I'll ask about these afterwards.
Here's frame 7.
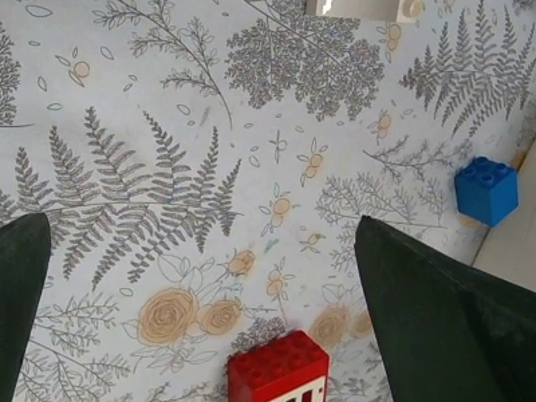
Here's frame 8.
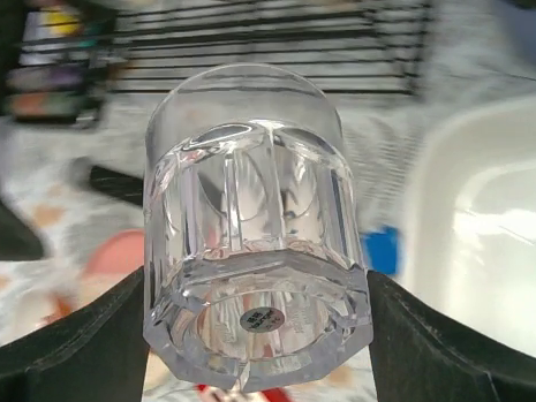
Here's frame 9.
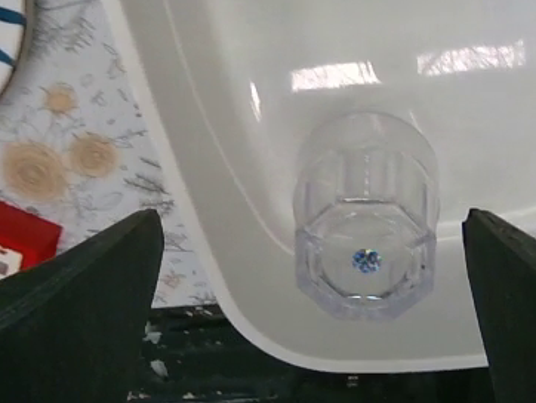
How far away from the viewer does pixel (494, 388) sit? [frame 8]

I'd say 0.061 m.

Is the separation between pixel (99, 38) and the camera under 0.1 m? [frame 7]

no

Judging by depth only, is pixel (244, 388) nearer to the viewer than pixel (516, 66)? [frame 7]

yes

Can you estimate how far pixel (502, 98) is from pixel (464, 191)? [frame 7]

Just about 0.080 m.

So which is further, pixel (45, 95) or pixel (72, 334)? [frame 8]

Pixel (45, 95) is farther.

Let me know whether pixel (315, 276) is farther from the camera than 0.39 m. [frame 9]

no

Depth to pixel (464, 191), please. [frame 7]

It's about 0.437 m away.

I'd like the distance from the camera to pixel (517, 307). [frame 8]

Looks like 0.373 m.

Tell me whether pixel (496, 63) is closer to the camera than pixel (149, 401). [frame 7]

no

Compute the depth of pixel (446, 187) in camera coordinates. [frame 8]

I'd estimate 0.398 m.

